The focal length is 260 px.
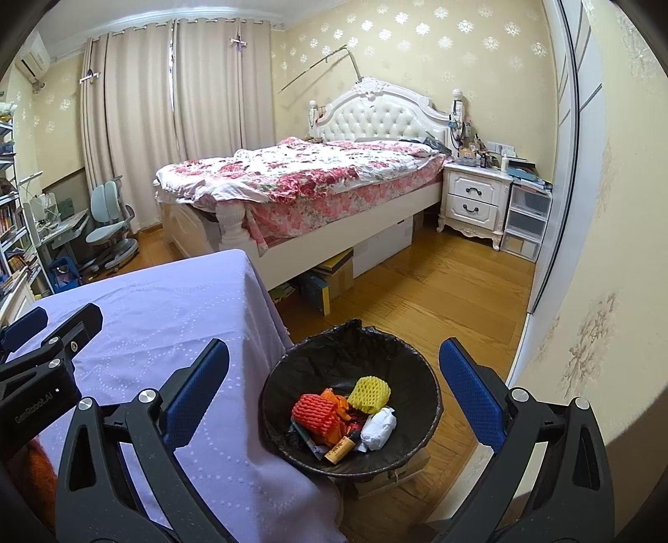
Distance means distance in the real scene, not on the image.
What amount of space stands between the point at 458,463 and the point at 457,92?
243.0 cm

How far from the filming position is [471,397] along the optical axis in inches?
2.98

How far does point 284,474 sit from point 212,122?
3.31 meters

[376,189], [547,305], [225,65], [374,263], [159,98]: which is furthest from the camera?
[225,65]

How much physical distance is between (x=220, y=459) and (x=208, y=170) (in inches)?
61.15

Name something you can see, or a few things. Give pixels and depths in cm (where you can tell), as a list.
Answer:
- white wad (379, 423): 34.7 cm
- small brown bottle (340, 448): 32.8 cm
- red foam net (314, 414)
- yellow foam net (370, 389)
- black-lined trash bin (292, 372): 41.8 cm
- bed (301, 180): 90.1 cm

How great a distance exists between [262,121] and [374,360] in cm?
343.4

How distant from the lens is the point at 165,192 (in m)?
1.46

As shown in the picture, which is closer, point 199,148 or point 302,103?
point 199,148

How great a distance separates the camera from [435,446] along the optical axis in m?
0.63

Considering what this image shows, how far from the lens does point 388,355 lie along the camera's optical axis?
443 mm

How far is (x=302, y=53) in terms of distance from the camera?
2.51 meters

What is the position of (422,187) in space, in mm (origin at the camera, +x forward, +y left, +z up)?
(1602, -589, 556)

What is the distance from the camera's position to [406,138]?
6.934ft

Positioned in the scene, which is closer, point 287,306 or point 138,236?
point 287,306

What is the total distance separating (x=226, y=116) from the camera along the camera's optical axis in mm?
2547

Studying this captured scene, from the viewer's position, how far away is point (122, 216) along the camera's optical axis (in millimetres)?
1878

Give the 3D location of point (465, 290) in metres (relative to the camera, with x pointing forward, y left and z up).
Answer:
(1.294, -0.722, -0.115)
